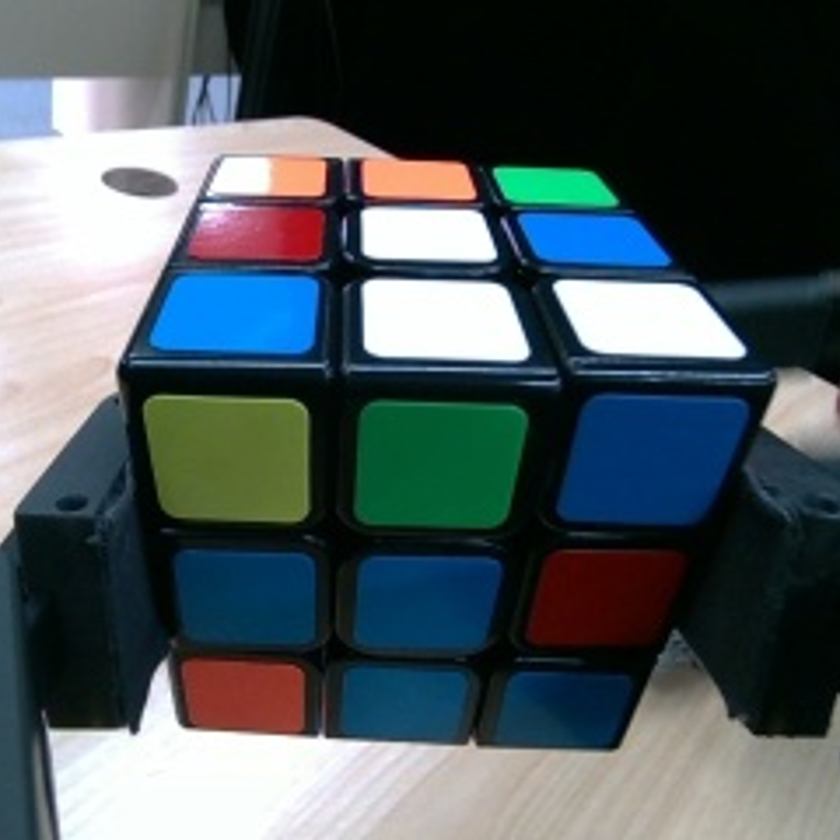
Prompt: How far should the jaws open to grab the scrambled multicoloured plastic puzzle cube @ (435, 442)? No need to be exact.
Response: about 6 cm

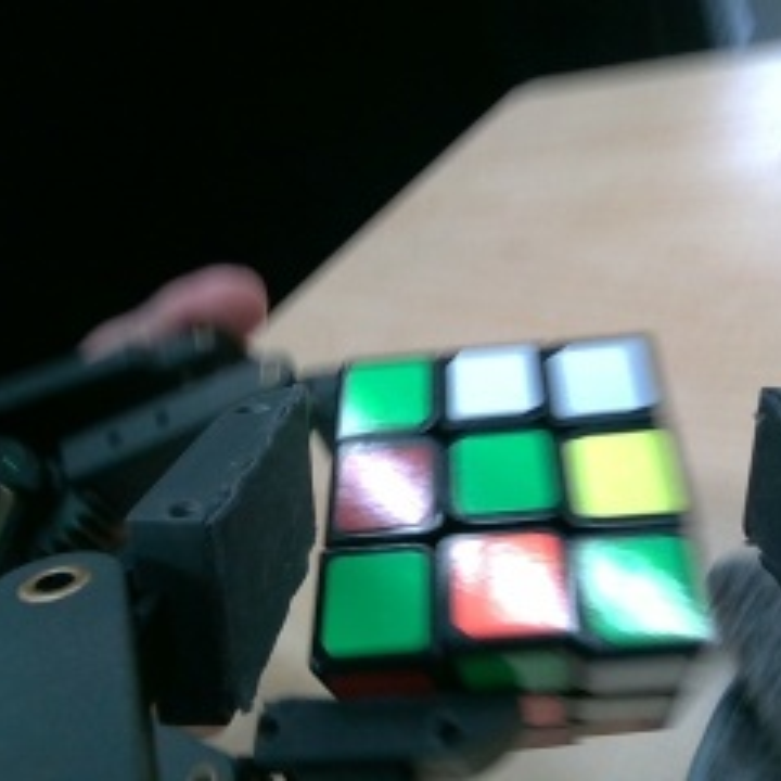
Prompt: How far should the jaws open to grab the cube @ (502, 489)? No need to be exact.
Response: about 2 cm

